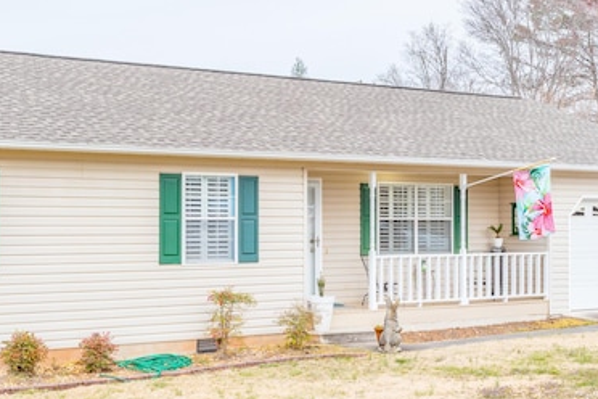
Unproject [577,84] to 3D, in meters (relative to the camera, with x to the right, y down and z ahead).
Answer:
(11.26, -4.68, 32.77)

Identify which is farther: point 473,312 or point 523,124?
point 523,124

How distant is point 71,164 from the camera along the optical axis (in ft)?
31.2

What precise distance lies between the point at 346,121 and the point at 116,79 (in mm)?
3948

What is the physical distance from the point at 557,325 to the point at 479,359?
367cm

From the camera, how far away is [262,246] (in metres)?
10.9

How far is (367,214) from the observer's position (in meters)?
13.0

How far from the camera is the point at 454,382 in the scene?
337 inches

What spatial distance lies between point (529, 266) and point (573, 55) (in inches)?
861

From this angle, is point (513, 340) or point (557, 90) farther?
point (557, 90)

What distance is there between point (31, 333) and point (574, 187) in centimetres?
974

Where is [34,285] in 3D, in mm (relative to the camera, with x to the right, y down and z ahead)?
(-3250, 1061, 9211)

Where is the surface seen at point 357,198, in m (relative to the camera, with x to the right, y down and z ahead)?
(0.96, -0.01, 13.02)

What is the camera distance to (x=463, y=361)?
995 centimetres

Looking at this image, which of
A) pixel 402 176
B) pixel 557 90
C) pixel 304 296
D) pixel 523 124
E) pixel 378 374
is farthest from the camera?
pixel 557 90

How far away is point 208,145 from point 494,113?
320 inches

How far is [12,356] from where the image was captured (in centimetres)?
866

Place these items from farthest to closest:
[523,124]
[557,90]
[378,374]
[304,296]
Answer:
[557,90] > [523,124] > [304,296] > [378,374]

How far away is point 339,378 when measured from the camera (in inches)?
350

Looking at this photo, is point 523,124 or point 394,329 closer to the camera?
point 394,329

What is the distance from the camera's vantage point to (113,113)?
422 inches

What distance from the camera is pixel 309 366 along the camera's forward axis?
973 centimetres

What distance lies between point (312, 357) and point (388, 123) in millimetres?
5178
